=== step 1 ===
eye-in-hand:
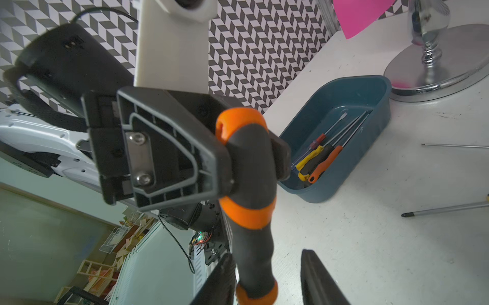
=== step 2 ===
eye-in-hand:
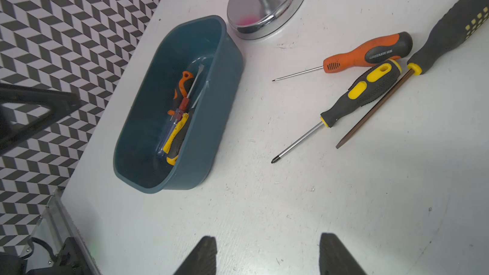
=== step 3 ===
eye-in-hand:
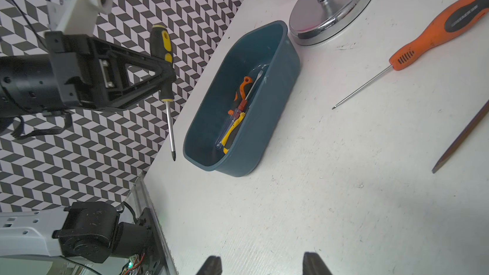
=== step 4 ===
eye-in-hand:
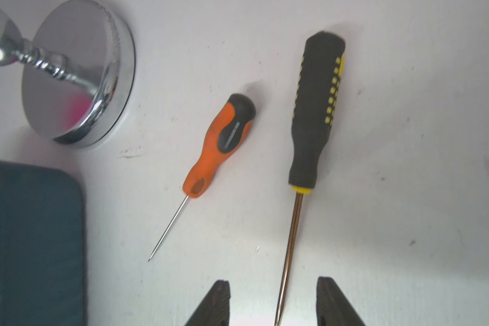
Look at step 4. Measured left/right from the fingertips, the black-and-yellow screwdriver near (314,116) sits 3.2 centimetres to the right.
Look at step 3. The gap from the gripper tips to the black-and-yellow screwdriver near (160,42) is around 26.2 centimetres.
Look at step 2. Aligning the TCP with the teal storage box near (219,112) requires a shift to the left.
